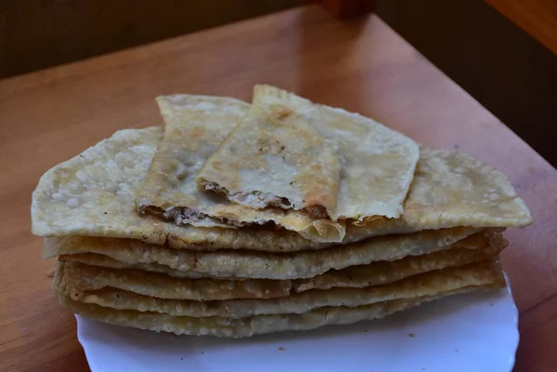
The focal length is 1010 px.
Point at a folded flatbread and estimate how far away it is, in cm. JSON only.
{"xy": [128, 165], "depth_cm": 52.4}
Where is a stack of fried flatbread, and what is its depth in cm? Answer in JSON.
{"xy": [265, 219], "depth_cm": 48.1}
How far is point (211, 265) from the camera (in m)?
0.489
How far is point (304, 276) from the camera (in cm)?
49.7
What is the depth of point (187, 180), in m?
0.511
